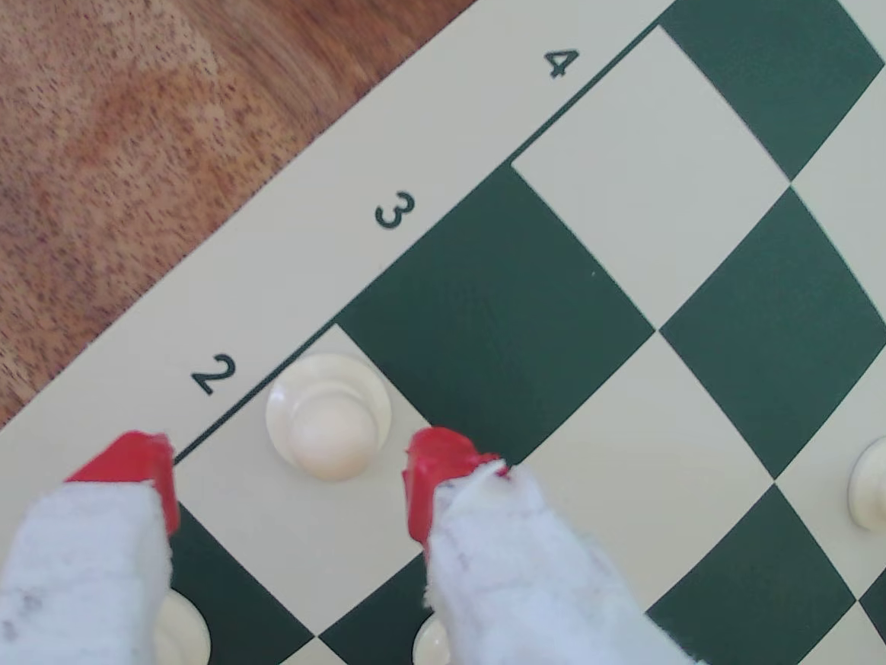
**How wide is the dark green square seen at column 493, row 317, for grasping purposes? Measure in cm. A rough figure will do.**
4 centimeters

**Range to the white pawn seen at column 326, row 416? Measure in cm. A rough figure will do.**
13 centimeters

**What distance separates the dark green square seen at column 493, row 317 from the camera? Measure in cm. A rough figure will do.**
14 centimeters

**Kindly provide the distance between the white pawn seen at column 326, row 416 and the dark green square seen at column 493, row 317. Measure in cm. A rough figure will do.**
3 centimeters

